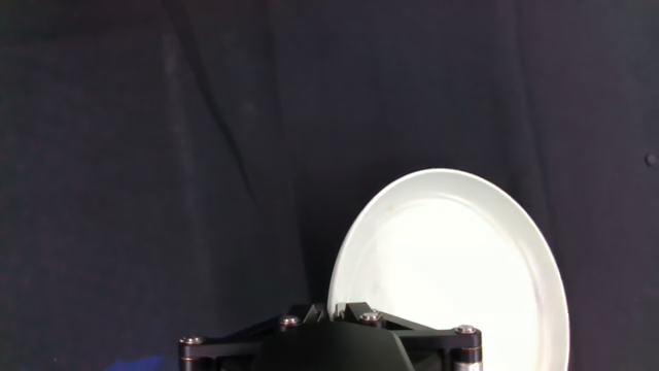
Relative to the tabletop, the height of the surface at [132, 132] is 0.0 in.
